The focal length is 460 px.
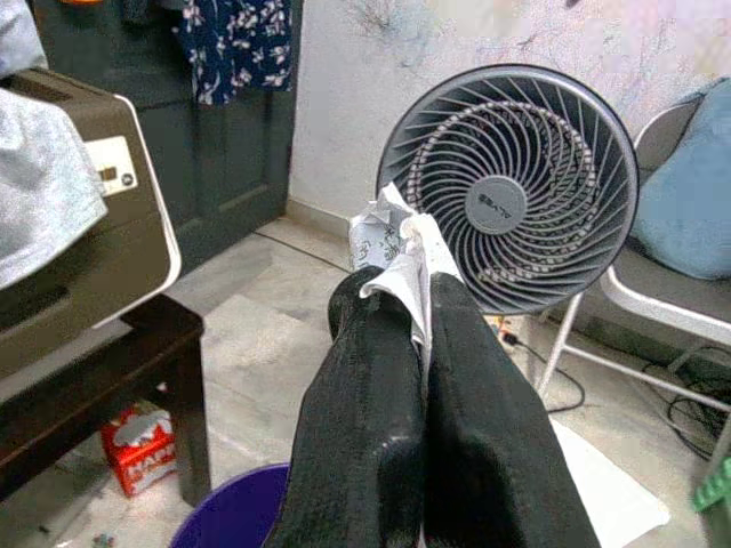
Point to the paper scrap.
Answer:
[394, 250]

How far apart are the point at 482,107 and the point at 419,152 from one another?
0.074m

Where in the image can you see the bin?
[234, 520]

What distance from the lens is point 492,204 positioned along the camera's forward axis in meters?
0.466

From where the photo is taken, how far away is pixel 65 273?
0.408 m

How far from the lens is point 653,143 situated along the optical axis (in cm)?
105.7

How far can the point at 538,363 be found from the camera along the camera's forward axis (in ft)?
4.106

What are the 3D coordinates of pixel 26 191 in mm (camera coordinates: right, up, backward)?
(-245, 59, -340)

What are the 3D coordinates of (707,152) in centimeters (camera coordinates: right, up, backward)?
(72.8, 25.4, -97.8)

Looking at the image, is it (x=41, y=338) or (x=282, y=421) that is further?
(x=282, y=421)

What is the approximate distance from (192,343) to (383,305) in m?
0.592

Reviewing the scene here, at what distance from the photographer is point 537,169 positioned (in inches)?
17.73

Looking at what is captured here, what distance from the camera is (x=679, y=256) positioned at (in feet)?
3.287

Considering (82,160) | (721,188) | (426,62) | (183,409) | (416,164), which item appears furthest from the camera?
(426,62)

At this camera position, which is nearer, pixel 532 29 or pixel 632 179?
pixel 632 179

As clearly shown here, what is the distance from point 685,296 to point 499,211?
68.6 centimetres

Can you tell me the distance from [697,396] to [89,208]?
1.197m

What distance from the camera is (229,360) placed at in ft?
3.665

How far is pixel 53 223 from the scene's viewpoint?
1.163 feet
